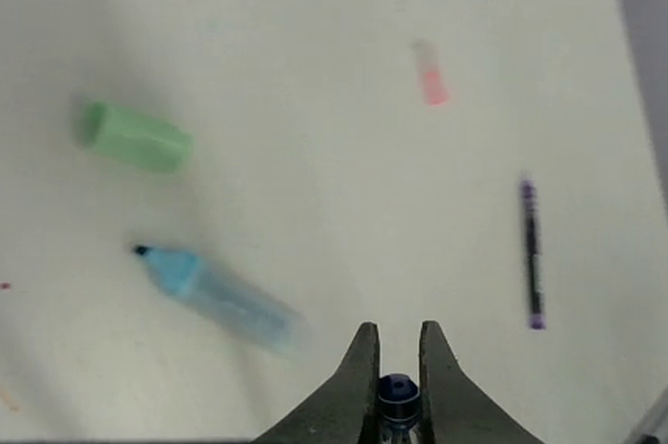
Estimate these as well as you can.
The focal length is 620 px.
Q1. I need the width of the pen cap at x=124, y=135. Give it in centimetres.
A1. 2.2

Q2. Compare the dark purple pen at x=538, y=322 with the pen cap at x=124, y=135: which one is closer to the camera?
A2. pen cap

